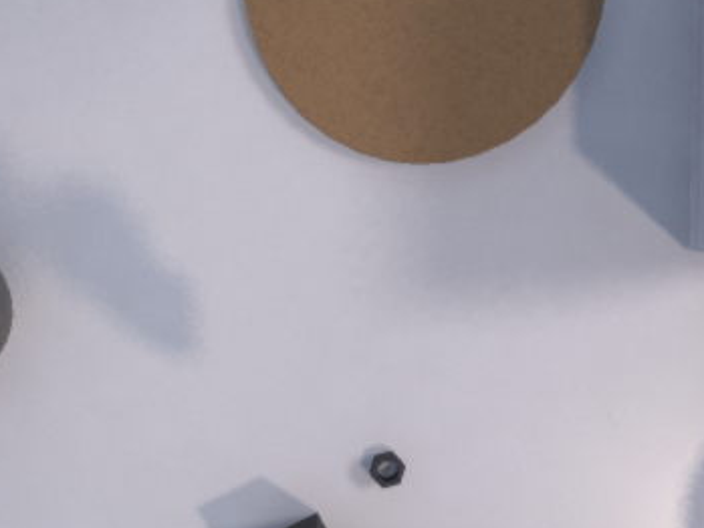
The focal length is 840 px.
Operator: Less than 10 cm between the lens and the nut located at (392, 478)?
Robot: no
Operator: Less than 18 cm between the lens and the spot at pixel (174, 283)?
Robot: no
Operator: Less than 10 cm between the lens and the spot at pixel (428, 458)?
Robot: no
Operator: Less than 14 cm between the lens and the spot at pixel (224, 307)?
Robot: no
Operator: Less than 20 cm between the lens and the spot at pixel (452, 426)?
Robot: no
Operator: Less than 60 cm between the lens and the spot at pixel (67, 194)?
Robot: yes
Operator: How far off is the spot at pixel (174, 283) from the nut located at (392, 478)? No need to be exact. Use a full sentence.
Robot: The distance separating the nut located at (392, 478) and the spot at pixel (174, 283) is roughly 9 cm.
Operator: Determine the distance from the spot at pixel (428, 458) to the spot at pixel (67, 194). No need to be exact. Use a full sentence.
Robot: The distance separating the spot at pixel (428, 458) and the spot at pixel (67, 194) is roughly 14 cm.
